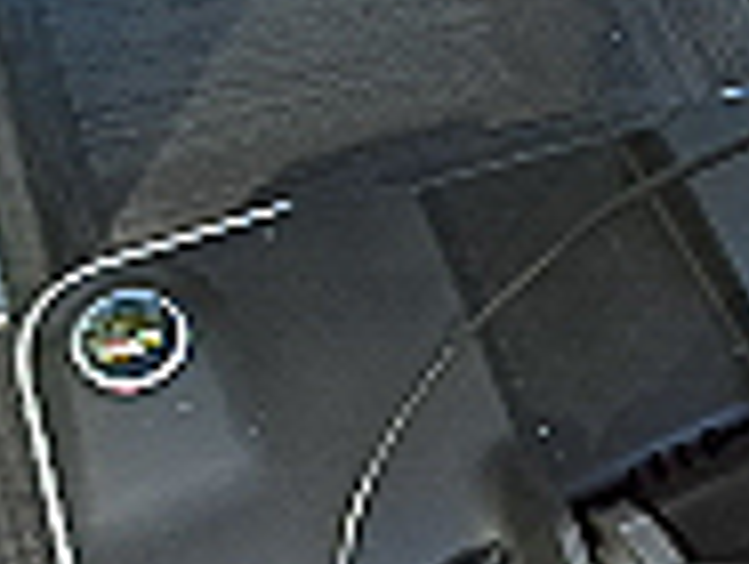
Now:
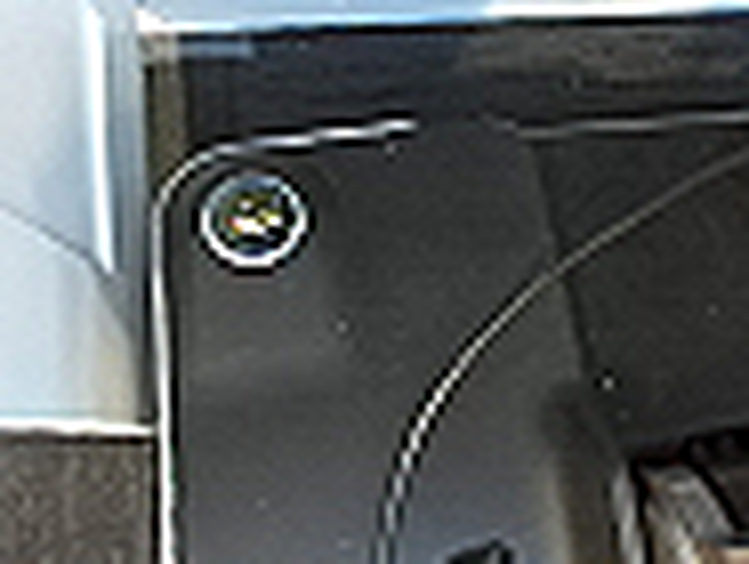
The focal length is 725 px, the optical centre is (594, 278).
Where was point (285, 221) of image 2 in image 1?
[166, 335]
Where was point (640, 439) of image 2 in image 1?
[581, 480]
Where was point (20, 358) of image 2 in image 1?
out of view
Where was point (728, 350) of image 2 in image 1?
[653, 369]
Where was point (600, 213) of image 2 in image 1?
[501, 256]
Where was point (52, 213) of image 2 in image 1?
out of view
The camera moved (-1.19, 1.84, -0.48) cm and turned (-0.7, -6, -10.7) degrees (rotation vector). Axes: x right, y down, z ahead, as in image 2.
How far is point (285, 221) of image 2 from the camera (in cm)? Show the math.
In image 1: (166, 335)
Lens distortion: small
Corrected for the turn = (166, 335) rotated by (0.7, 6, 10.7) degrees = (260, 254)
Parallax in y = 254 - 221 = 33 px
Pixels from centre = 254 - 278 = -24 px
Depth = (focal length * move down - pixels from centre * move ahead) / parallax = (725 * 1.84 - (-24) * (-0.48)) / 33 = (1334 - 11.52) / 33 = 1322.48 / 33 = 40.1 cm
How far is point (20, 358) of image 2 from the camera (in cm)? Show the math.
In image 1: out of view, so can't triangulate
Estimated depth ~ 34.8 cm
